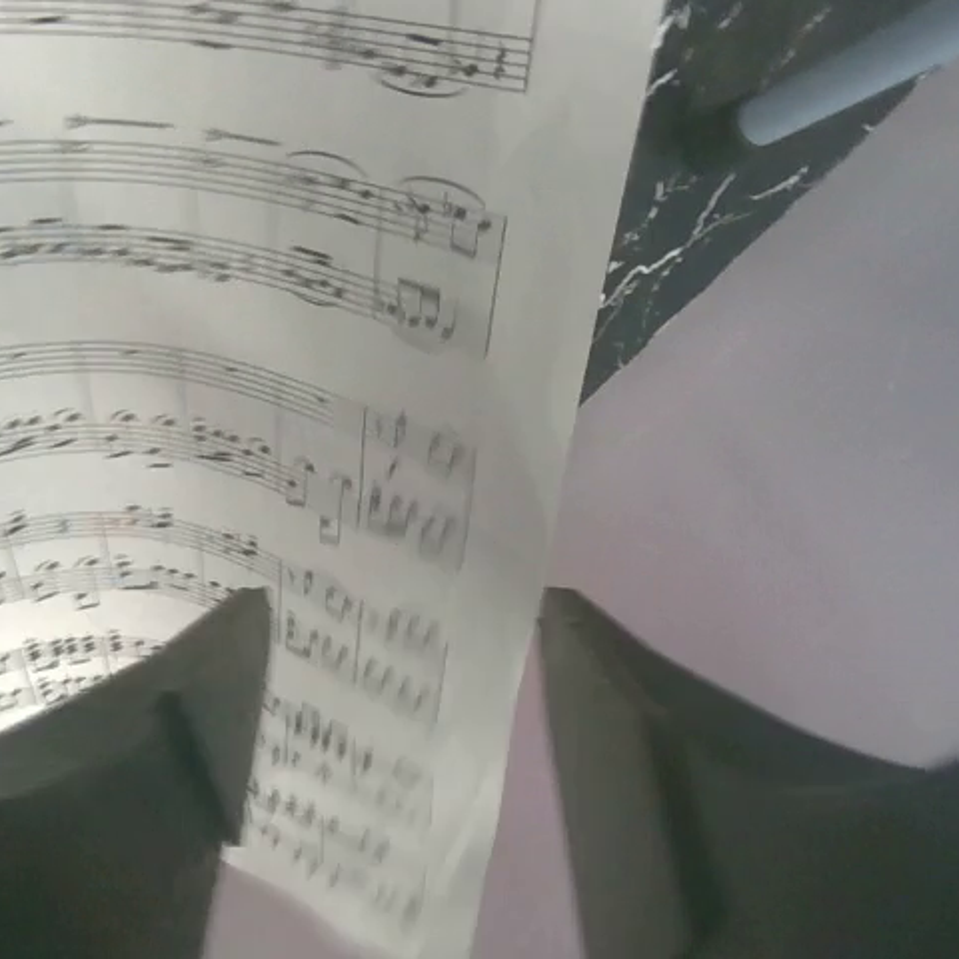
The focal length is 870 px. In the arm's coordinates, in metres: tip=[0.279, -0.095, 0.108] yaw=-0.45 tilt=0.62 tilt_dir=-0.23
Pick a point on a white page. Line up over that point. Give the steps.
White page: pixel (74, 328)
Spot straight below the gripper: (181, 358)
Offset right in the picture ~ -0.021 m
Offset up in the picture ~ 0.016 m
Picture right, in the arm's axes = (cos(yaw), sin(yaw)) = (cos(-0.45), sin(-0.45)) = (0.900, -0.435)
Picture up, in the arm's axes = (-sin(yaw), cos(yaw)) = (0.435, 0.900)
Move = offset right * picture right + offset up * picture up = -0.021 * (0.900, -0.435) + 0.016 * (0.435, 0.900) = (-0.012, 0.024) m
Target = tip + move = (0.279, -0.095) + (-0.012, 0.024) = (0.267, -0.071) m
Distance to move = sqrt((-0.012)**2 + 0.024**2) = 0.027 m
Lined up before the move (within 0.02 m)? 0.027 >= 0.02, so no
